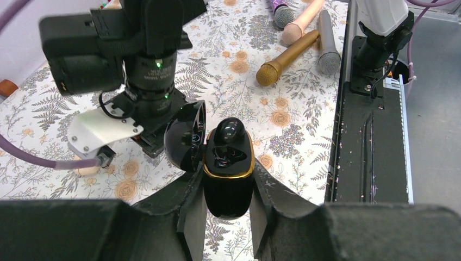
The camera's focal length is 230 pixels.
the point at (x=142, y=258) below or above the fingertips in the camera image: Below.
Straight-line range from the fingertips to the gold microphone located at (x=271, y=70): 39.2 cm.
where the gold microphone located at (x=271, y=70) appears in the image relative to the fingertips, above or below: Above.
